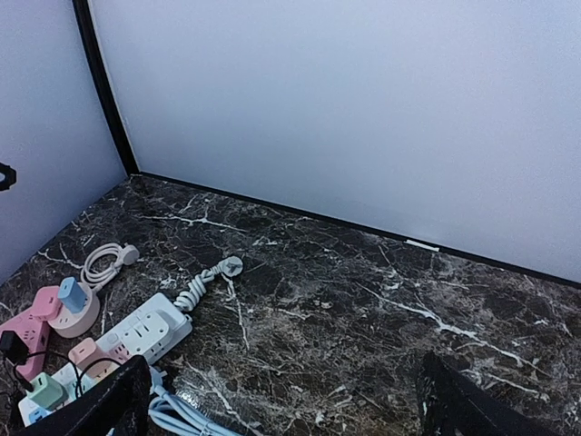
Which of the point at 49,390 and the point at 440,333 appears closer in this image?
the point at 49,390

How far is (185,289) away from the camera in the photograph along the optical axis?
1.564 feet

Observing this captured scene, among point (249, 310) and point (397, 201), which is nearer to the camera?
point (249, 310)

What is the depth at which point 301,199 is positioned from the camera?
0.61m

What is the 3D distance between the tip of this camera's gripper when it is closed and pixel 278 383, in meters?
0.29

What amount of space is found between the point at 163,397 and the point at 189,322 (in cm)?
11.4

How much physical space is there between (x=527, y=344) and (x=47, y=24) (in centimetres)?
113.4

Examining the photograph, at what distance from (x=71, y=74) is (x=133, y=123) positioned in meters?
0.23

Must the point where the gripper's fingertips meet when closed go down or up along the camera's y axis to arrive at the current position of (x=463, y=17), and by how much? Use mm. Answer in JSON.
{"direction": "up", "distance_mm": 305}

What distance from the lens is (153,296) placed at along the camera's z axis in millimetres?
432

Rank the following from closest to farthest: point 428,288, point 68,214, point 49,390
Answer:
point 49,390, point 428,288, point 68,214

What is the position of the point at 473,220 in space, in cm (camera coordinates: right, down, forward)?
(31.7, 0.3, 44.9)

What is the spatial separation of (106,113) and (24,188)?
1.001 feet

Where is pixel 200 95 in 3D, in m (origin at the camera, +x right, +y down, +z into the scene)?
(-0.165, -0.246, 0.578)

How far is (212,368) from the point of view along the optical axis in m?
0.37

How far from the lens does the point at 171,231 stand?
1.962 ft

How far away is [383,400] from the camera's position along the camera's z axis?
1.026ft

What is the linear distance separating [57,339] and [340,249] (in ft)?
1.69

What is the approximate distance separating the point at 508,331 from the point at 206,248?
51.6cm

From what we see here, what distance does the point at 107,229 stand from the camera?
2.044ft

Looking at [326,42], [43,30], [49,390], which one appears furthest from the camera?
[43,30]

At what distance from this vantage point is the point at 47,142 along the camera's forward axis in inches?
23.98

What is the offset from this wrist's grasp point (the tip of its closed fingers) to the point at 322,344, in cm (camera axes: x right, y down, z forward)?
(5.3, 11.3, 29.0)

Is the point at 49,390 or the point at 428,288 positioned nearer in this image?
the point at 49,390

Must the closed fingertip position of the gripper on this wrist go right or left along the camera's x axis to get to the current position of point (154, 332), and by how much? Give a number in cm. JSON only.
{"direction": "left", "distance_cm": 16.4}

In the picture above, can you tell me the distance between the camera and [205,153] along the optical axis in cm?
66.7

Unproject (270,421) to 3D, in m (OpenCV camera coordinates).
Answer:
(-0.014, 0.236, 0.308)
